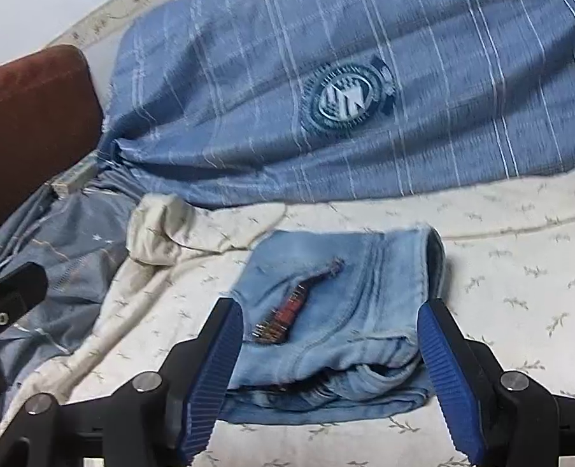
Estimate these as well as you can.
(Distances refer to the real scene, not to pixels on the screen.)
Question: Work out how far pixel [235, 95] is from pixel [276, 103].
Answer: They're about 8.6 cm apart.

Question: Which sits closer to the camera, pixel [276, 103] or pixel [365, 448], in this frame?
Answer: Going with pixel [365, 448].

Question: Tell me the distance from the camera to pixel [172, 150].
Answer: It's about 69.1 cm away.

Question: Looking at this photo, is pixel [437, 68] or pixel [235, 95] farther from where the picture was taken?
Answer: Pixel [235, 95] is deeper.

Question: Give me the depth of pixel [61, 170].
Answer: Somewhere near 100.8 cm.

Question: Can you tell if pixel [326, 11] is more than 70 cm away from the camera?
Answer: No

